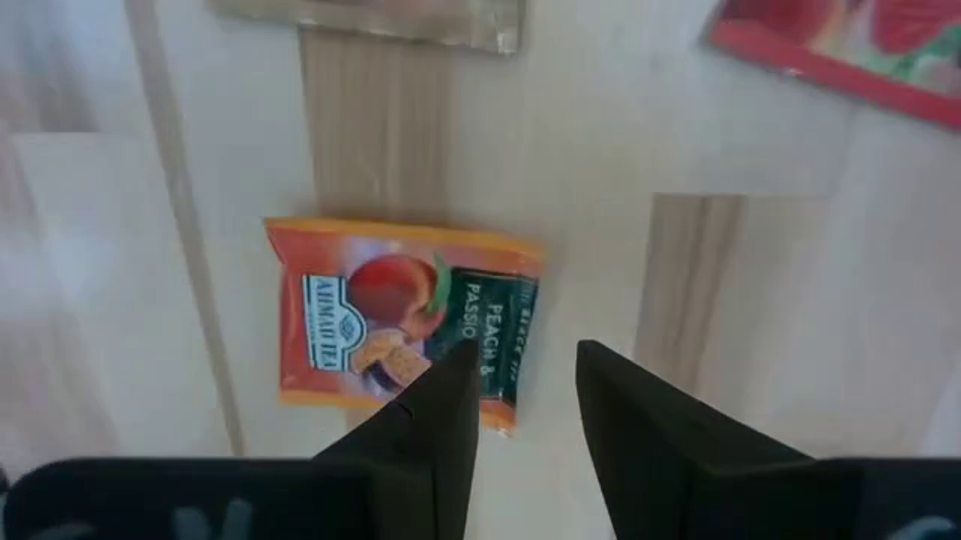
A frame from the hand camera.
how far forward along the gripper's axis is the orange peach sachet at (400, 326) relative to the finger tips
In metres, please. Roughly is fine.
0.03
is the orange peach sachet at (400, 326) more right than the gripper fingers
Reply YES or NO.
NO
